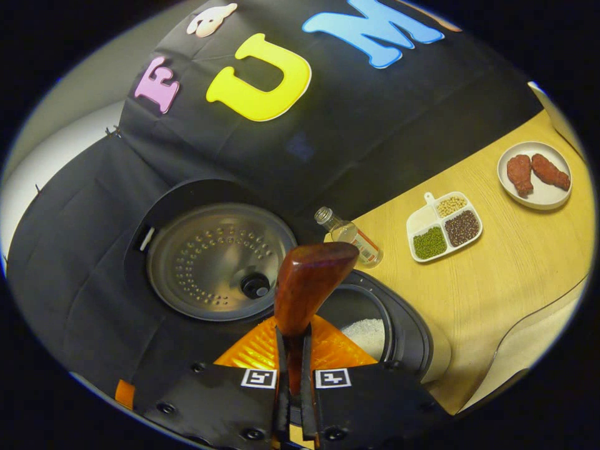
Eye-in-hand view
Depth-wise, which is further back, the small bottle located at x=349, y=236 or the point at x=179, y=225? small bottle located at x=349, y=236
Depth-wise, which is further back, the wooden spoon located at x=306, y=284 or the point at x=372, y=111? point at x=372, y=111
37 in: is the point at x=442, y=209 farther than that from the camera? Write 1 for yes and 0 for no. 0
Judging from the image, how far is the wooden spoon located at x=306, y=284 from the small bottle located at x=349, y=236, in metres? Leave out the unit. 0.353
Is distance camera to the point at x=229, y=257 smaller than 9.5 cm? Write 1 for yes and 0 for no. 0
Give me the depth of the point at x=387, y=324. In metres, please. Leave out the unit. 0.160
